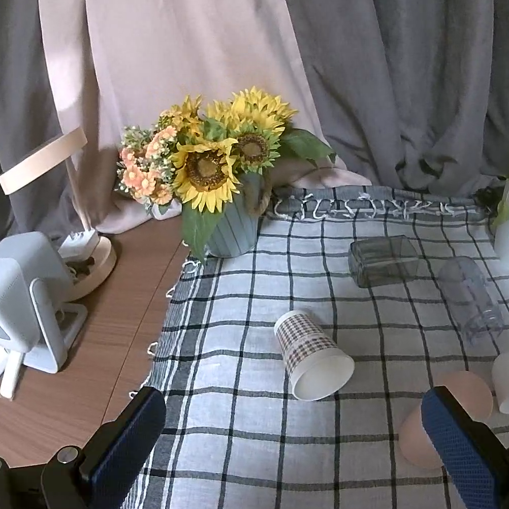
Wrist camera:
Were this image turned on its side clockwise, would the sunflower vase be shown above or below the pink cup at pixel <473, 391>?
(1) above (2) below
1
Viewing this photo on a small screen that starts at the top and scrolls down, which of the lamp or the pink cup at pixel <473, 391> comes into view last?
(1) the lamp (2) the pink cup
2
Suppose a camera move to centre the lamp is too small. Which side of centre will the lamp still be on, right or left?
(1) right (2) left
2
Which of the pink cup at pixel <473, 391> or the lamp could the wrist camera touch with a longer straight move?
(1) the pink cup (2) the lamp
2
Which direction, right or left, should a viewer glance to move from the plaid paper cup at pixel <313, 356> over to the lamp in this picture?
(1) right (2) left
2
With +z pointing forward from the camera, does the lamp have the greater z coordinate compared with the plaid paper cup at pixel <313, 356>?
(1) yes (2) no
1
